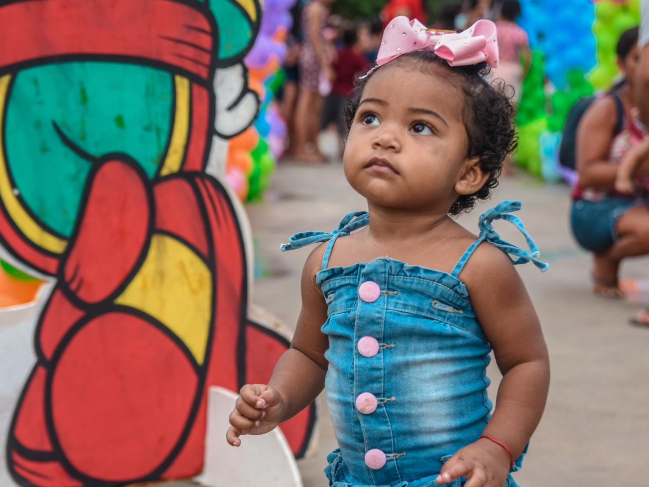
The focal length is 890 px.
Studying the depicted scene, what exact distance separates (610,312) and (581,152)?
2.91ft

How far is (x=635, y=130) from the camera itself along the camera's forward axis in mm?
4550

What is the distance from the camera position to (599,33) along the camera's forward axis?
788 cm

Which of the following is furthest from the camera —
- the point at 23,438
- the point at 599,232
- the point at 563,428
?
the point at 599,232

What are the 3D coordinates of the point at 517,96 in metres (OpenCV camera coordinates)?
(2.05, -1.56, 9.40)

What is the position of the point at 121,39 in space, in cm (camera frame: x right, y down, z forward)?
(-55, -56, 246)

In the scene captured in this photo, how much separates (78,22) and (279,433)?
1234 mm

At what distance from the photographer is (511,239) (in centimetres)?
573

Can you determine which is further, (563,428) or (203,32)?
(563,428)

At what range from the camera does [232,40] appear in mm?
2541

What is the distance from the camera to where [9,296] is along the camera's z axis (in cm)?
376

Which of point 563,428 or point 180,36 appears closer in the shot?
point 180,36

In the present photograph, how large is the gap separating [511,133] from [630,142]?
10.3 ft

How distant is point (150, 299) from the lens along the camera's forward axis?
2.54 meters

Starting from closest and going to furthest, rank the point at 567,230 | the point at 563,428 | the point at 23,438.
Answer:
the point at 23,438 → the point at 563,428 → the point at 567,230

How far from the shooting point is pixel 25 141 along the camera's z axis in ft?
7.94

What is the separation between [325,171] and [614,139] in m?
5.04

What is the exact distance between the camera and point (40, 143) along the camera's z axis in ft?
7.98

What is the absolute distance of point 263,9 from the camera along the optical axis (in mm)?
2603

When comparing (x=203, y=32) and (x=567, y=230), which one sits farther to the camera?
(x=567, y=230)

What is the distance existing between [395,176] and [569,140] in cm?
370

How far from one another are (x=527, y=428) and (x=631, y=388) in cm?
202

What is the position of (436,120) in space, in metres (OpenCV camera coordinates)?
(0.20, -0.21, 1.56)
